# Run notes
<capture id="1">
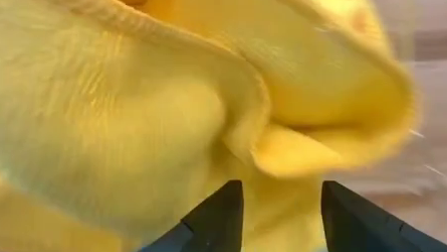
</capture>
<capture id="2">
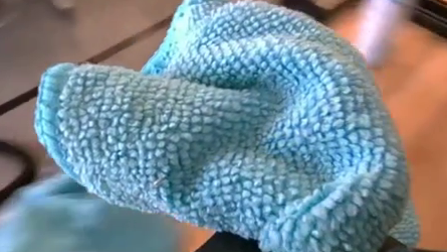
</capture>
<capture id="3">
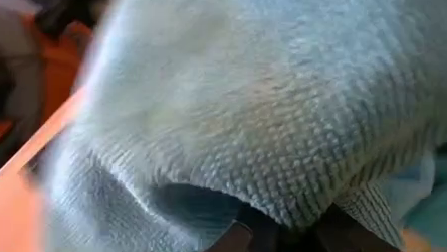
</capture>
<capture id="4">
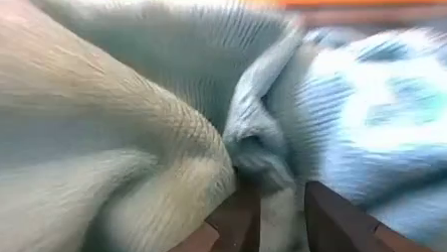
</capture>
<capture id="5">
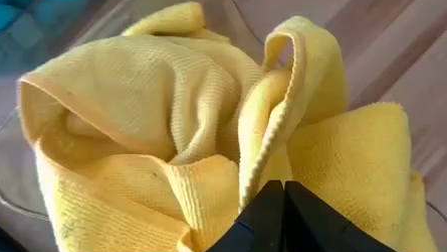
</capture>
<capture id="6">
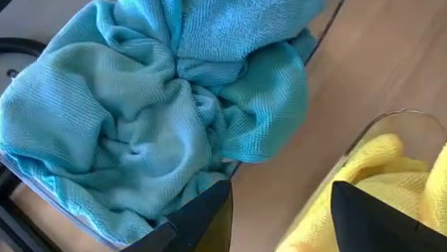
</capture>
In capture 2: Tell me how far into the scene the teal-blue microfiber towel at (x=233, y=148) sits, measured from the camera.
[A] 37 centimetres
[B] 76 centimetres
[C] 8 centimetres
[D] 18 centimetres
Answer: C
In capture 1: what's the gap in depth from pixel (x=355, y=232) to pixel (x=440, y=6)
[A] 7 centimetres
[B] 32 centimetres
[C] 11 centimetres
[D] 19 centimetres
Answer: C
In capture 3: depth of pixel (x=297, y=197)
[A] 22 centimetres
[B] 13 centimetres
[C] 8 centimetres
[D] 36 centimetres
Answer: C
